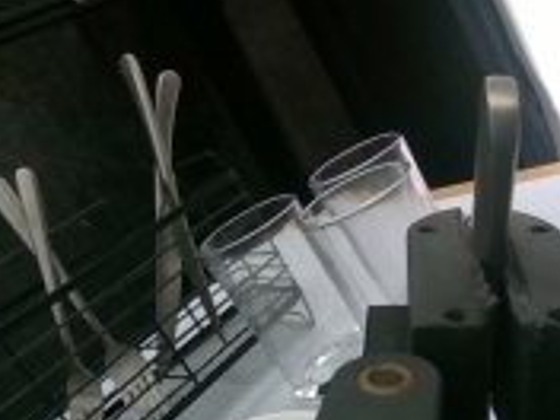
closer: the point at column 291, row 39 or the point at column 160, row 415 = point at column 160, row 415
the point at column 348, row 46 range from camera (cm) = 168
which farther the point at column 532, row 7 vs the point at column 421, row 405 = point at column 532, row 7
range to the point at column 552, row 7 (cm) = 182
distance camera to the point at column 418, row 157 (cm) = 172
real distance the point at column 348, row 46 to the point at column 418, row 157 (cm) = 32
